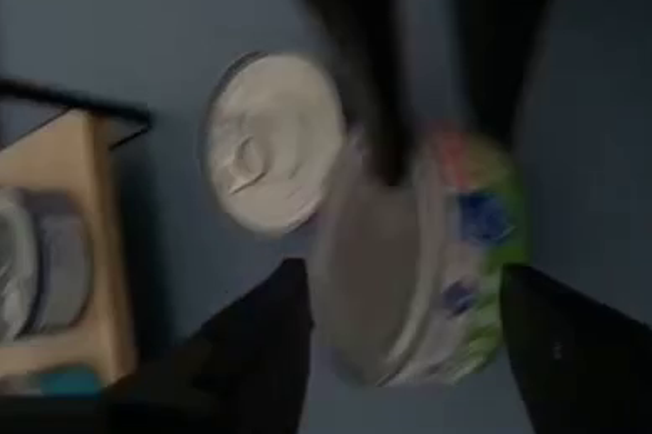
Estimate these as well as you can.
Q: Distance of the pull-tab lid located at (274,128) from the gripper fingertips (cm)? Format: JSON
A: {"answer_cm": 15}
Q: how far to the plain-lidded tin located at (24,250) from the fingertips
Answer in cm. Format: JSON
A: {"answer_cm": 24}
